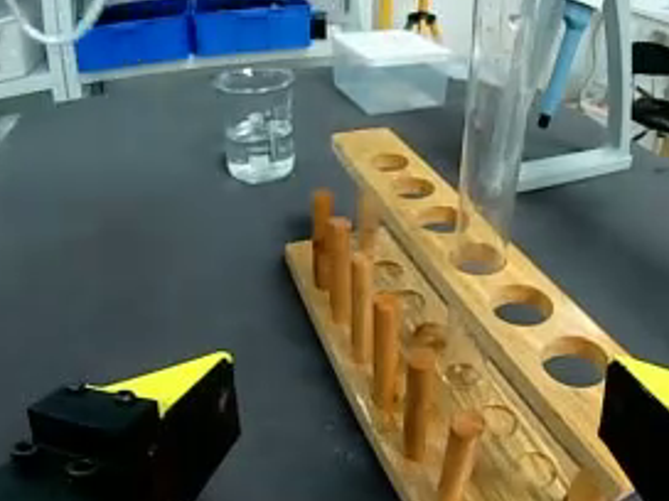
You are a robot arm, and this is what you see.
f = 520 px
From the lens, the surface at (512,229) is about 36.2 centimeters away.
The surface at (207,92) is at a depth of 63.8 centimeters.
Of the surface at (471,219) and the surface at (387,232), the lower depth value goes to the surface at (471,219).
